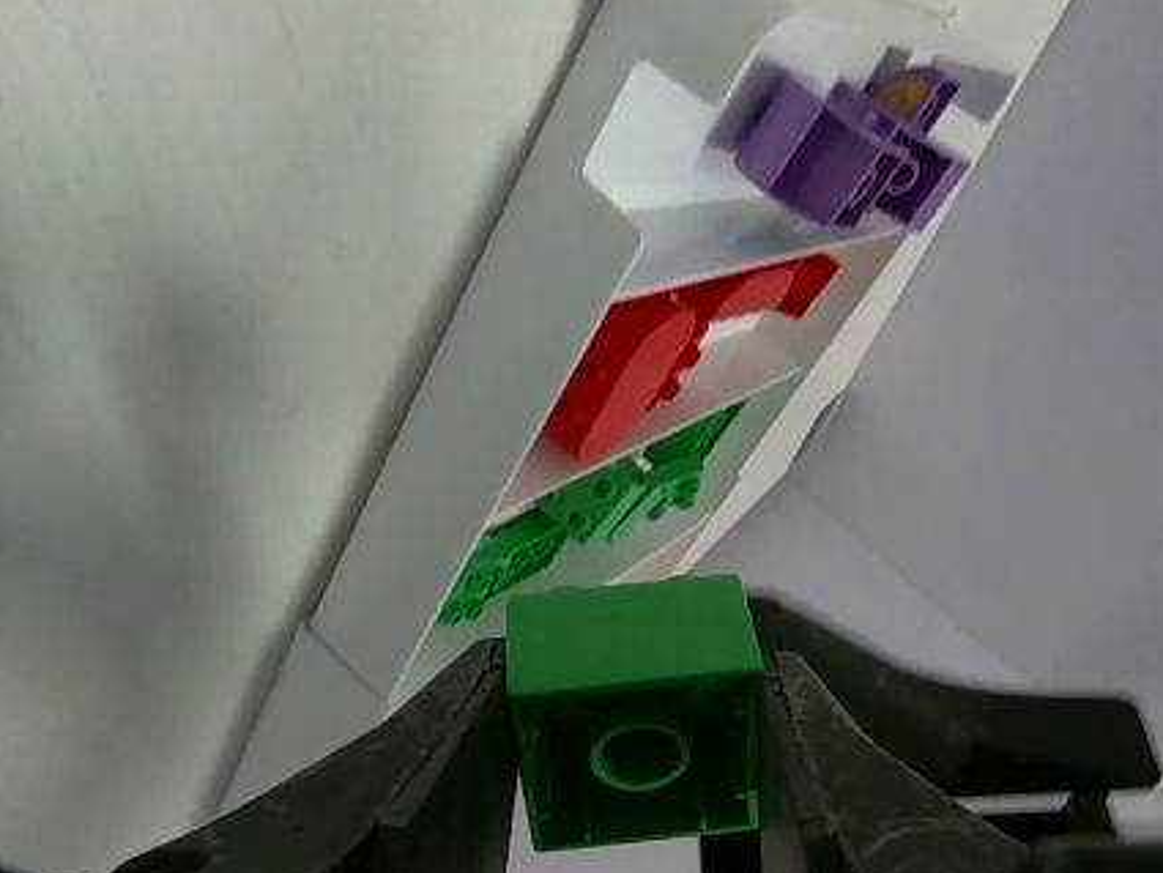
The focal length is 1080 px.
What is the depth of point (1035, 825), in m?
0.237
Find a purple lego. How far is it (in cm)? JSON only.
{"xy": [841, 157], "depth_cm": 32.5}
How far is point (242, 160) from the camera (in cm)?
18.8
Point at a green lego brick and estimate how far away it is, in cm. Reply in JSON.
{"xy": [633, 682], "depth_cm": 13.2}
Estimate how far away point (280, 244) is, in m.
0.213
